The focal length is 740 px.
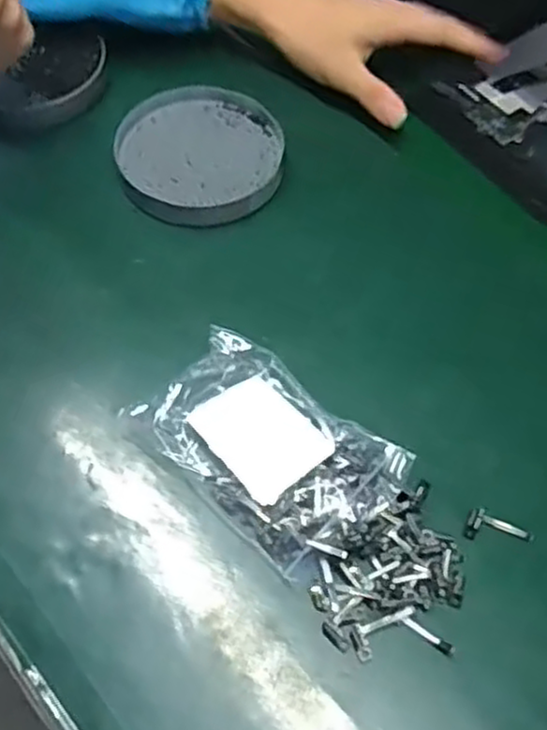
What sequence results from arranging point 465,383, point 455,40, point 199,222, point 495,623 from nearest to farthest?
point 495,623 → point 465,383 → point 199,222 → point 455,40

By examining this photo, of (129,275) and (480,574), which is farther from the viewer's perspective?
(129,275)

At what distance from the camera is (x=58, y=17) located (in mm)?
568

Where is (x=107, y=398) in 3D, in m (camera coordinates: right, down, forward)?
(-0.097, 0.021, 0.430)

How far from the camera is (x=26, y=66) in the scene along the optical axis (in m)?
0.569

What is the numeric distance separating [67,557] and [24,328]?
15.6 centimetres

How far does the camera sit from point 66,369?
1.462ft

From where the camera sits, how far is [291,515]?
1.241 feet

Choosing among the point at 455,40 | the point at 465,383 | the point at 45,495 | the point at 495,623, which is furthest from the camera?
the point at 455,40

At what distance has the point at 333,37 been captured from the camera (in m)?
0.569

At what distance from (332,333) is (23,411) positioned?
0.192 meters

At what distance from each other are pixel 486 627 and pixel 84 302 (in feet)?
1.005

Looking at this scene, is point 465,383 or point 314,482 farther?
point 465,383

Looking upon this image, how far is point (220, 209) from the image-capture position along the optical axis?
1.670ft

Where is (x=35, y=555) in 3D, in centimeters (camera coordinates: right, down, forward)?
(-12.6, 10.1, 38.1)

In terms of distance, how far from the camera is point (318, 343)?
460 millimetres

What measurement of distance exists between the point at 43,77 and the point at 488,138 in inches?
12.76

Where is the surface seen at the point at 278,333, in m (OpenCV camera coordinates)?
(0.003, -0.018, 0.463)

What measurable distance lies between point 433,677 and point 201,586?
0.124m

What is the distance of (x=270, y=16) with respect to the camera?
571 millimetres

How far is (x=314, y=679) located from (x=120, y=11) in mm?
483

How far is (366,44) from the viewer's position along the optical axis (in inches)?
22.52

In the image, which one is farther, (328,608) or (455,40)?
(455,40)
